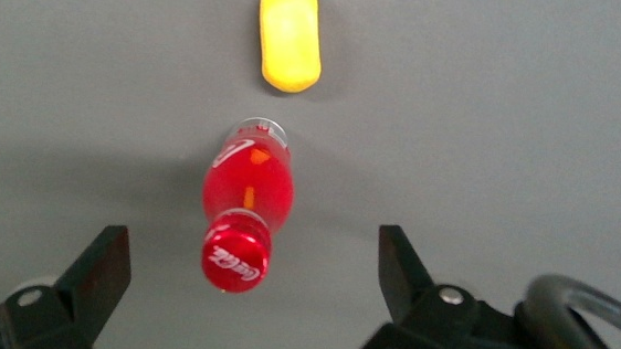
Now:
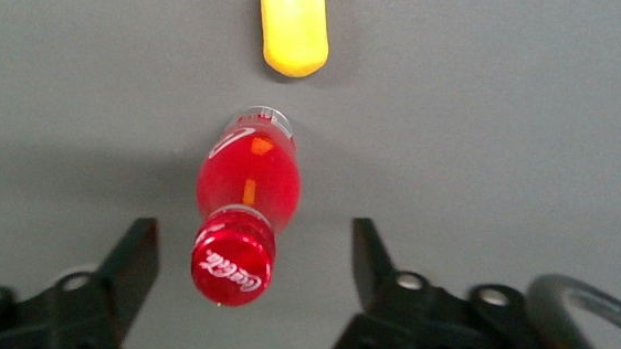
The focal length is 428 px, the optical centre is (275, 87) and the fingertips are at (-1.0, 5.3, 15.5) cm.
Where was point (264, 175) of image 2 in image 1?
[262, 182]
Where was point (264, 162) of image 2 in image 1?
[262, 171]
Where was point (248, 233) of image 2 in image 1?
[249, 233]
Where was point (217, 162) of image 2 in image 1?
[221, 171]
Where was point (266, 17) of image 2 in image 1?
[265, 38]
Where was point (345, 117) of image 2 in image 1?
[336, 128]
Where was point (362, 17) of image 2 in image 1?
[353, 37]
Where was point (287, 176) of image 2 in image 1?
[282, 183]
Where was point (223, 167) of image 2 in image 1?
[227, 175]
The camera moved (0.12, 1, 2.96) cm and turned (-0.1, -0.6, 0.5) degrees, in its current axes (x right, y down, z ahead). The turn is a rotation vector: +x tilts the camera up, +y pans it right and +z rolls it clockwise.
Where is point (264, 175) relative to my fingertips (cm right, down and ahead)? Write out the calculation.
Match in image 1: (262, 182)
Lens distortion: small
Corrected for the turn = (262, 182) rotated by (0.1, 0.6, -0.5) degrees = (267, 181)
Parallax in y = 181 - 175 = 6 px, too small to triangulate
Depth by eye ~ 18.4 cm
Right of the camera = (x - centre x) * depth / focal length = (264 - 275) * 18.4 / 428 = -0.5 cm
Down from the camera = (y - centre y) * depth / focal length = (175 - 87) * 18.4 / 428 = 3.8 cm
From the fingertips = (right, down, depth) - fingertips = (-0.5, 3.8, 18.4) - (-1.0, 5.3, 15.5) = (0.5, -1.5, 2.9) cm
Is that point where the fingertips would close? no
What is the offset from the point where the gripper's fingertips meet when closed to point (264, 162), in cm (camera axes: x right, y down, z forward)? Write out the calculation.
Match in image 1: (262, 171)
Lens distortion: small
Corrected for the turn = (262, 171) rotated by (0.1, 0.6, -0.5) degrees = (267, 170)
Parallax in y = 170 - 162 = 8 px, too small to triangulate
Depth by eye ~ 19.2 cm
Right of the camera = (x - centre x) * depth / focal length = (264 - 275) * 19.2 / 428 = -0.5 cm
Down from the camera = (y - centre y) * depth / focal length = (162 - 87) * 19.2 / 428 = 3.4 cm
From the fingertips = (right, down, depth) - fingertips = (-0.5, 3.4, 19.2) - (-1.0, 5.3, 15.5) = (0.5, -1.9, 3.7) cm
Is that point where the fingertips would close? no
